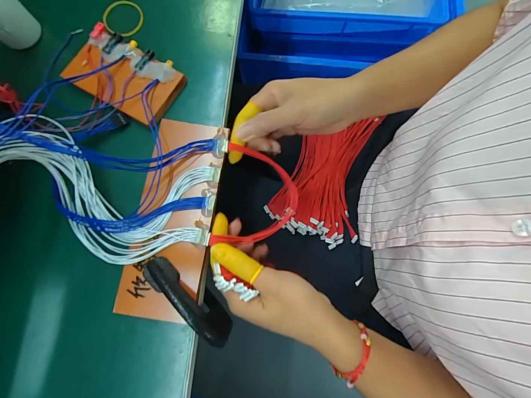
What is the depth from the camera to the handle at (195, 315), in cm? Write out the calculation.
Edge pixels: (149, 258), (227, 340)
Real span parallel to the image plane ≈ 10.4 cm
Span in pixels = √((227 − 149)² + (340 − 258)²) = 113 px
Focal length ≈ 300 px
Distance from the camera = focal length × real span ÷ span in pixels = 300 × 10.4 ÷ 113 = 27.6 cm
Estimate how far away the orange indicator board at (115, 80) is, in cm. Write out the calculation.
Edge pixels: (79, 50), (172, 102)
Real span parallel to the image plane ≈ 11.8 cm
Span in pixels = √((172 − 79)² + (102 − 50)²) = 107 px
Distance from the camera = focal length × real span ÷ span in pixels = 300 × 11.8 ÷ 107 = 33.1 cm
